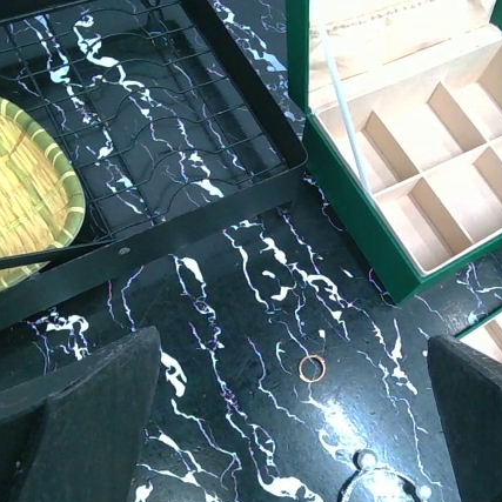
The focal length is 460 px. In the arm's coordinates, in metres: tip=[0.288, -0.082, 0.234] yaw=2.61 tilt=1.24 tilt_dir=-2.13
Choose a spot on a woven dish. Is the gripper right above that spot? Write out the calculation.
Woven dish: pixel (2, 193)
Spot straight below the gripper: (265, 415)
Error right in the image ≈ -0.213 m
Error up in the image ≈ 0.158 m
Image right, in the arm's axes = (cos(yaw), sin(yaw)) = (cos(2.61), sin(2.61)) = (-0.862, 0.507)
Image up, in the arm's axes = (-sin(yaw), cos(yaw)) = (-0.507, -0.862)
Move = error right × image right + error up × image up = -0.213 × (-0.862, 0.507) + 0.158 × (-0.507, -0.862) = (0.103, -0.244) m
New position = tip + move = (0.288, -0.082) + (0.103, -0.244) = (0.391, -0.326) m
Distance to move = √(0.103² + (-0.244)²) = 0.265 m
Lined up (within 0.02 m)? 0.265 ≥ 0.02, so no
